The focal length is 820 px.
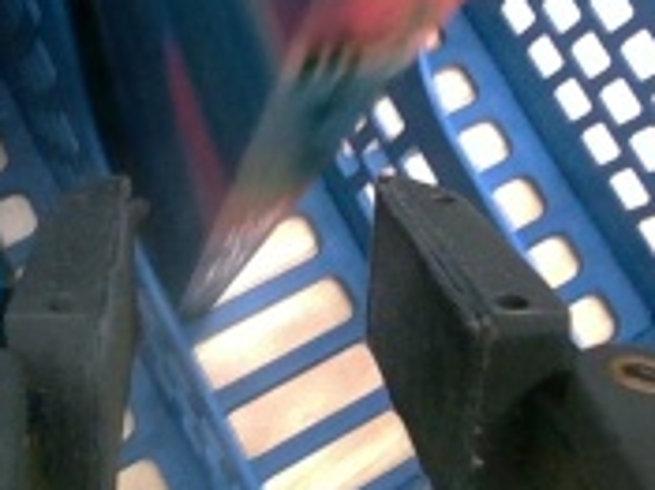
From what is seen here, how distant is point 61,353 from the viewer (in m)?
0.072

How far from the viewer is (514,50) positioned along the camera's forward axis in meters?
0.299

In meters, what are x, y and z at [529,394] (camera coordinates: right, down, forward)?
(0.018, 0.013, 0.079)

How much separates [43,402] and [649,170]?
0.242 m

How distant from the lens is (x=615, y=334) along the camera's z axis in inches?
11.93

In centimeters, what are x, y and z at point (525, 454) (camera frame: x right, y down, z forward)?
(1.8, 1.9, 8.1)

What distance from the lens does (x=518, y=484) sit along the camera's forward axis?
8.2 cm

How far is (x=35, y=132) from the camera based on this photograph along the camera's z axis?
9.64 inches

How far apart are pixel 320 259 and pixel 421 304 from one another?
7.52 inches

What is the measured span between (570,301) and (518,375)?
23.4cm

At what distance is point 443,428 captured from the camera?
0.085 m

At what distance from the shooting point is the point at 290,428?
266 mm

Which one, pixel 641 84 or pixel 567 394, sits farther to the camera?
pixel 641 84

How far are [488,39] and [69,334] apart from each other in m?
0.262

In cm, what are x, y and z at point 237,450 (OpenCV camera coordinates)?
(-2.0, 4.4, 17.7)

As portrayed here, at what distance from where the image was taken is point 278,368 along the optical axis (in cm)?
26.8

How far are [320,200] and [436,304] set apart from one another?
0.200m

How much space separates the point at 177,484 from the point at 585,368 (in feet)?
0.656

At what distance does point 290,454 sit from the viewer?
26.4 centimetres

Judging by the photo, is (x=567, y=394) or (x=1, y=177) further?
(x=1, y=177)
